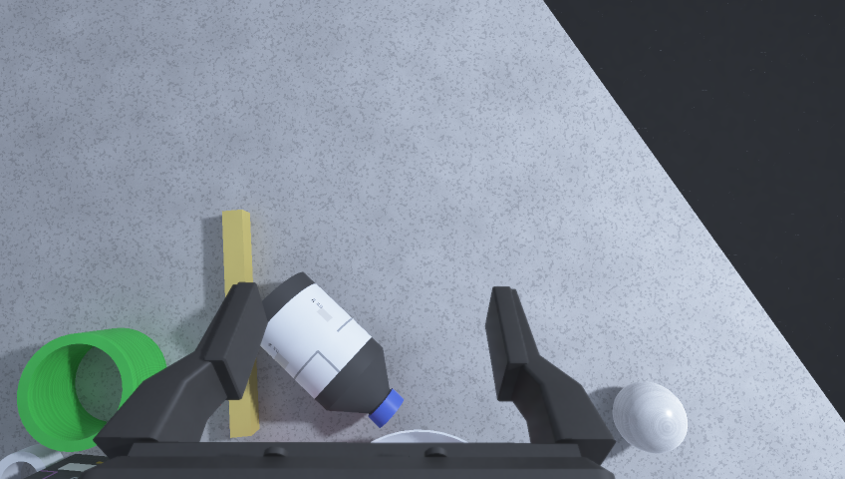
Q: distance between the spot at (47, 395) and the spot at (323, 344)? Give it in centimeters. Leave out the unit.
24.8
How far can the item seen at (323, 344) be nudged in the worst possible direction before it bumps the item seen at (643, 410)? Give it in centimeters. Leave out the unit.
18.2
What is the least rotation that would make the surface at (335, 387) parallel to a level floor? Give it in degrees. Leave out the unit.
14
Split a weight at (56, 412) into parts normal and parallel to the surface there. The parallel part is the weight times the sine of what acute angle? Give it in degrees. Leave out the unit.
90
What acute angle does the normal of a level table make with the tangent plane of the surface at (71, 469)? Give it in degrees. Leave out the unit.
0
